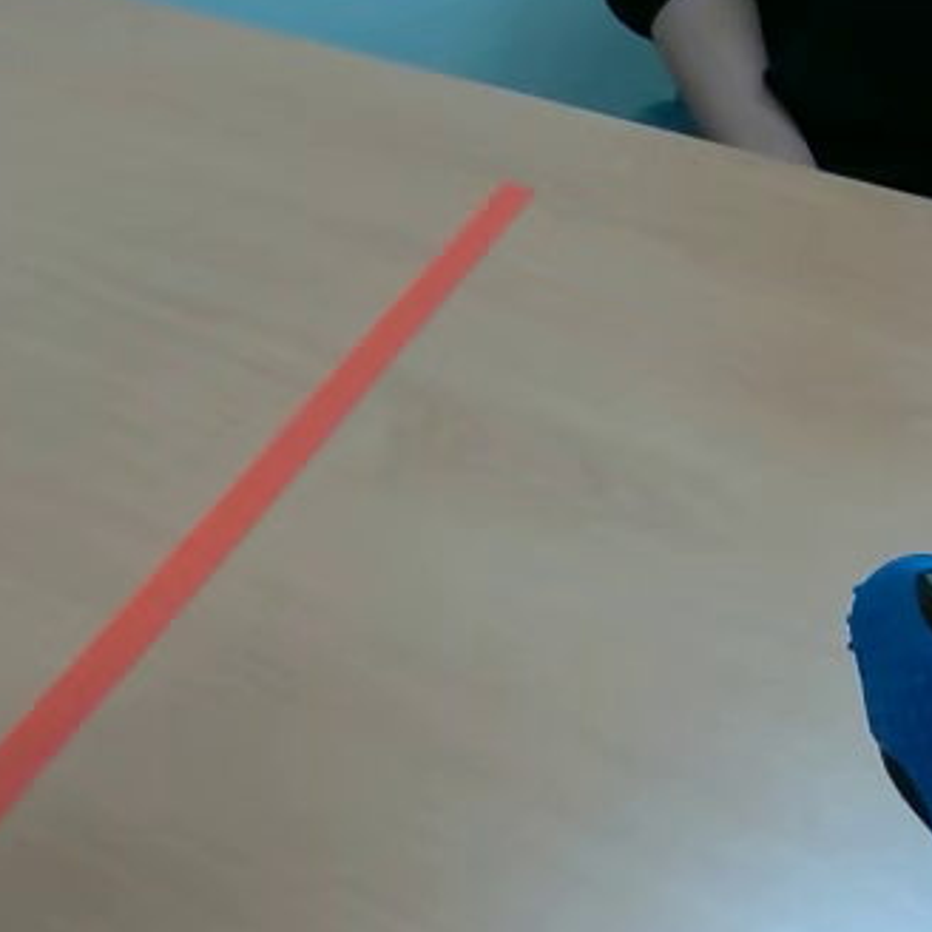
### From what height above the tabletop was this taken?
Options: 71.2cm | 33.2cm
33.2cm

